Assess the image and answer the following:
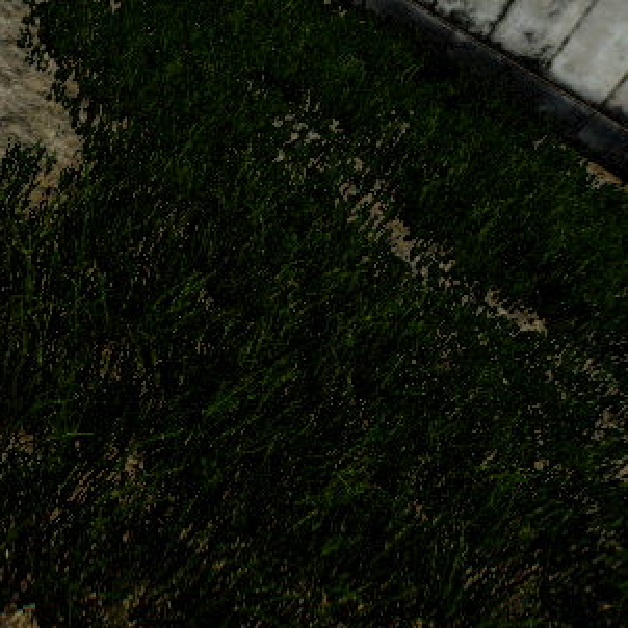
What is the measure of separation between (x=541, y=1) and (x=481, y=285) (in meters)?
8.10

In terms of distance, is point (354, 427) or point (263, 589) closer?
point (263, 589)

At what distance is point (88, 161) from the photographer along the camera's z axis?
5028 mm

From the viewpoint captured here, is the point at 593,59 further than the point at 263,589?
Yes

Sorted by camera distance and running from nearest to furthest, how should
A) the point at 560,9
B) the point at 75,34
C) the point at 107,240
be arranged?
1. the point at 107,240
2. the point at 75,34
3. the point at 560,9

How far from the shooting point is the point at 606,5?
1161 cm

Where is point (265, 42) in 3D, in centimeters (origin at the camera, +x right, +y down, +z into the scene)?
(-62, -342, 786)

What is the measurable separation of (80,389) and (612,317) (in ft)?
19.4

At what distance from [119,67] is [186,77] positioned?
2.54 feet

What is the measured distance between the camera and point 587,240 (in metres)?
8.74

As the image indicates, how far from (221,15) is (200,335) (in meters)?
6.35

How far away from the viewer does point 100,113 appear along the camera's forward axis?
5698 millimetres

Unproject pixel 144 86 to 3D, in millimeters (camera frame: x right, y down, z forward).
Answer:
(-1699, -2281, 6220)

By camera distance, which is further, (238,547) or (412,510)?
(412,510)

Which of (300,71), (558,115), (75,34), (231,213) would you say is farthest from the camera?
(558,115)

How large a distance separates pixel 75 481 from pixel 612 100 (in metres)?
12.3

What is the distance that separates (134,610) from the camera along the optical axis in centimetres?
298

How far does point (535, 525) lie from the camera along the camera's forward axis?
15.2ft

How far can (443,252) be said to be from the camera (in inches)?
277

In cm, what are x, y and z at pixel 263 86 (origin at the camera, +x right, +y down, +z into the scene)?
(-63, -278, 767)

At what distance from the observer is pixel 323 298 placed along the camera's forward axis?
187 inches

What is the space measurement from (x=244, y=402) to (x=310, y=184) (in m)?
3.18

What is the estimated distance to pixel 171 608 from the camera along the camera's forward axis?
2.95 meters
